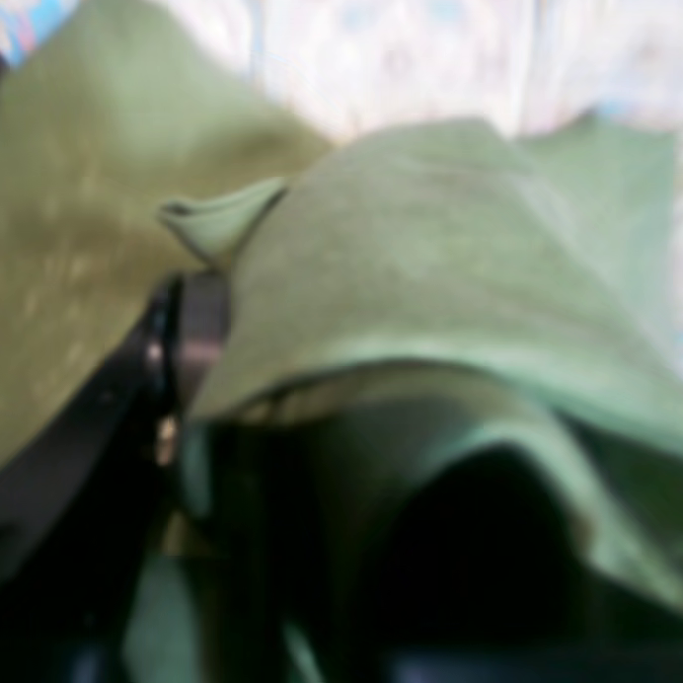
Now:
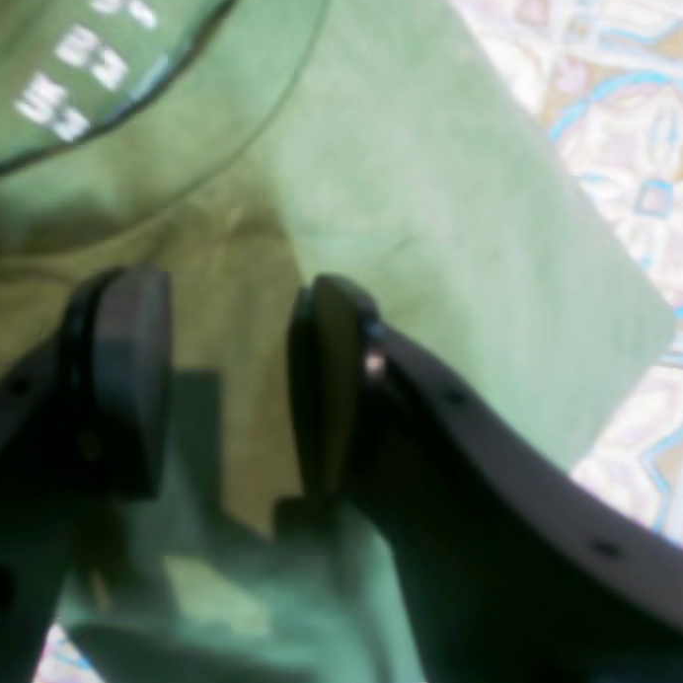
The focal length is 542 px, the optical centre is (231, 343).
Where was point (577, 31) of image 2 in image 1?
[520, 75]
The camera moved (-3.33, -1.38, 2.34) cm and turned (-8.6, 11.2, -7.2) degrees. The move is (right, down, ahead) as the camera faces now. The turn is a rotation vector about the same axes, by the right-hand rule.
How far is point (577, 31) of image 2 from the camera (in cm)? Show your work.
Match in image 1: (520, 75)
Lens distortion: small
With the camera's turn undone = (520, 75) rotated by (8.6, -11.2, 7.2) degrees = (448, 28)
Disparity in x = 448 − 577 = -129 px
Pixels from centre = 448 − 231 = 217 px
Depth = (focal length × move right − pixels from centre × move ahead) / disparity = (542 × (-3.33) − 217 × 2.34) / (-129) = (-1804.86 − 507.78) / (-129) = -2312.64 / (-129) = 17.9 cm
